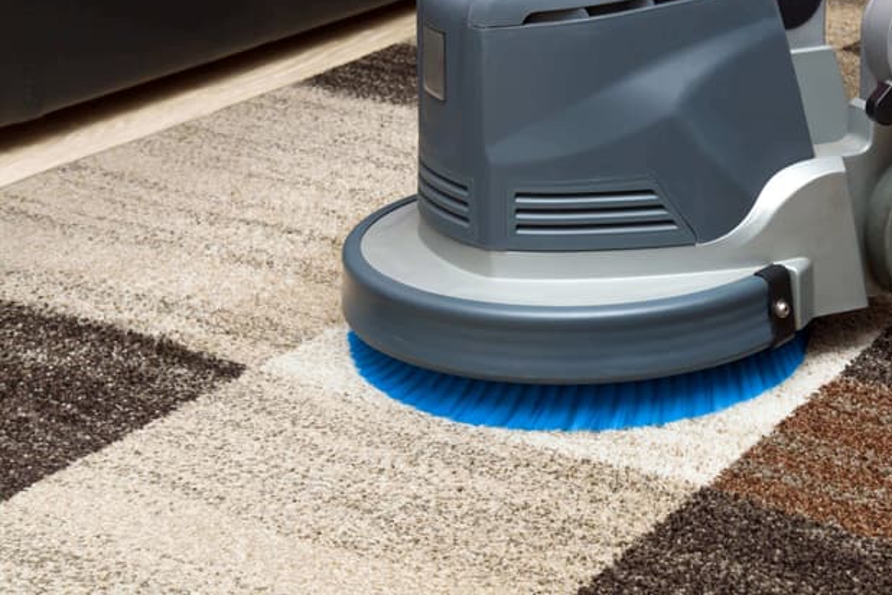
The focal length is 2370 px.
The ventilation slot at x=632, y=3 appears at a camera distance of 7 feet.
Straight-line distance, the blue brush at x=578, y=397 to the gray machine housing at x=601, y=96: 1 foot.
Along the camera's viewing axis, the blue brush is 7 feet out.
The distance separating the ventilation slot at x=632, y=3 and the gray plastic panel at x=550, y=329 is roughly 1 foot.
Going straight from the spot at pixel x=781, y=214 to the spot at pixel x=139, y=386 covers 2 feet.
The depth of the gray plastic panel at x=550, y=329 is 7 feet.
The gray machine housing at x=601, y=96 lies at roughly 7 feet from the camera.
